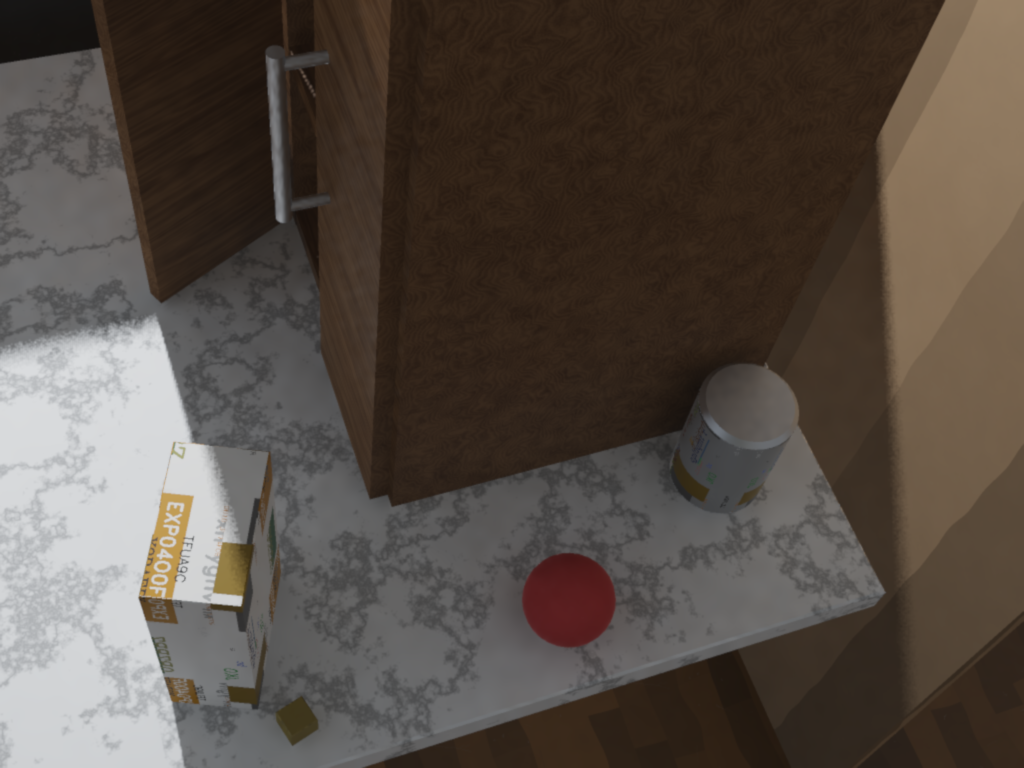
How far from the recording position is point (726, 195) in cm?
81.0

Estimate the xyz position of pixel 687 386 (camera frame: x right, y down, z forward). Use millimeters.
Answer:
(133, 2, 1015)

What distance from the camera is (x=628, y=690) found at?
5.954ft

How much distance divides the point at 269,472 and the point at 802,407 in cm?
83.6

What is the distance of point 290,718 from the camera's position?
0.90 metres

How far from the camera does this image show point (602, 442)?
3.435 ft

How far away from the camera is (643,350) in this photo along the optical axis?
37.06 inches

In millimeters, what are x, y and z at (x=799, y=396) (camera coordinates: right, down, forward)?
(326, 14, 1516)

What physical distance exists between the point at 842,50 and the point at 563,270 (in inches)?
8.13

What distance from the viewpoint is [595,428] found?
1.02 meters

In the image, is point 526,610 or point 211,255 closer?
point 526,610

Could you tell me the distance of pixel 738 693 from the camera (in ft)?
6.00

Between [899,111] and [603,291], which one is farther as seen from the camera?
[899,111]

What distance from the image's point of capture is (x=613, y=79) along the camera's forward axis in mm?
683

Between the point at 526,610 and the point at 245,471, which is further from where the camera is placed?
the point at 526,610

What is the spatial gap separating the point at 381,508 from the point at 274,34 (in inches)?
14.04

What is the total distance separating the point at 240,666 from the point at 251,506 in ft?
0.39
